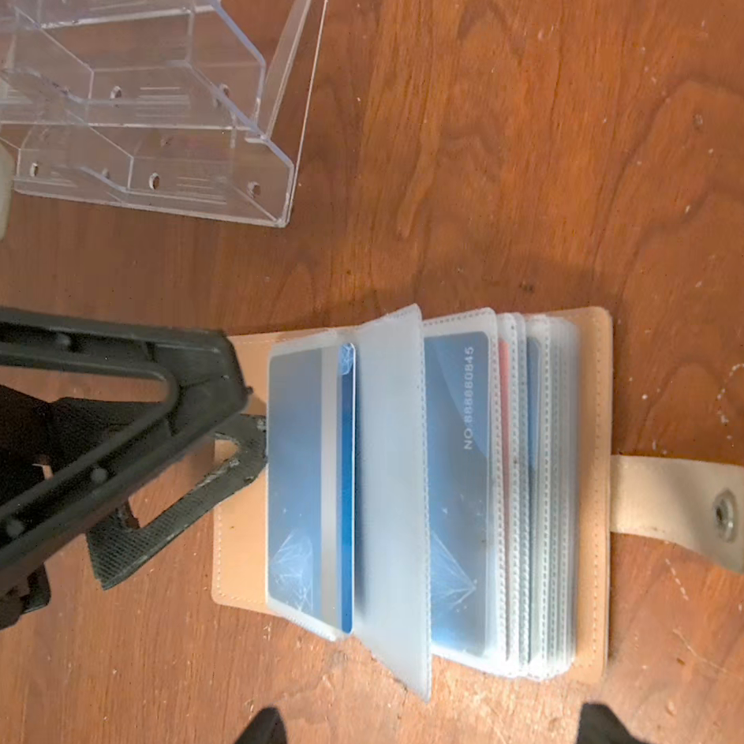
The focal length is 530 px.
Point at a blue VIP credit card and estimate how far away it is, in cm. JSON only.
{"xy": [459, 380], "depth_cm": 14.8}
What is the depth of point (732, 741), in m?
0.149
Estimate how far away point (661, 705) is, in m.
0.157
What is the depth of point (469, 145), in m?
0.177
